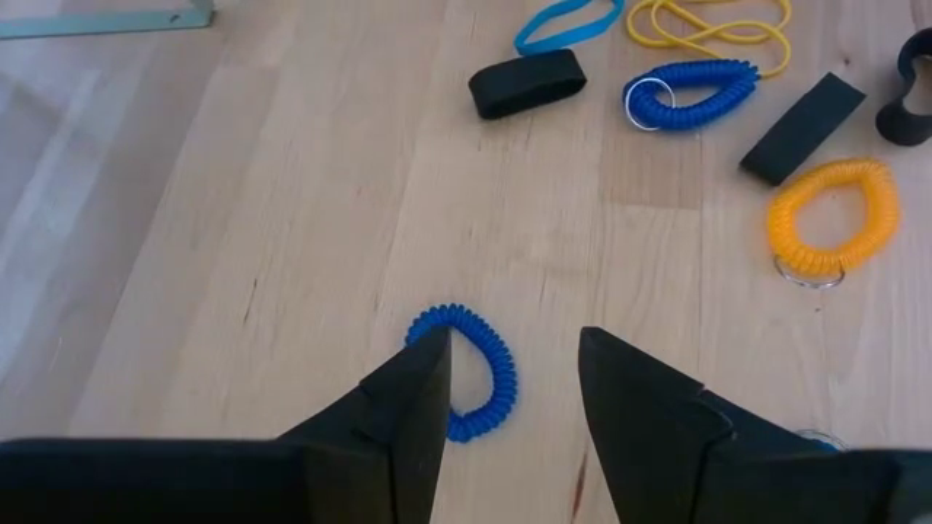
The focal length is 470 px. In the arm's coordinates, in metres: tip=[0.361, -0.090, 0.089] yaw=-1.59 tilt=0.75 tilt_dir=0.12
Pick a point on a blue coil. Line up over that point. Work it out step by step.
Blue coil: pixel (471, 424)
Where the gripper would land: (524, 398)
Gap right in the image ≈ -0.022 m
Gap up in the image ≈ -0.010 m
Image right, in the arm's axes = (cos(yaw), sin(yaw)) = (cos(-1.59), sin(-1.59)) = (-0.019, -1.000)
Image up, in the arm's axes = (-sin(yaw), cos(yaw)) = (1.000, -0.019)
Move = gap right * image right + gap up * image up = -0.022 * (-0.019, -1.000) + (-0.010) * (1.000, -0.019) = (-0.010, 0.022) m
Goal = tip + move = (0.361, -0.090) + (-0.010, 0.022) = (0.351, -0.068) m
Length of the move = sqrt((-0.010)^2 + 0.022^2) = 0.024 m
Lined up already (within 0.02 m)? 0.024 >= 0.02, so no
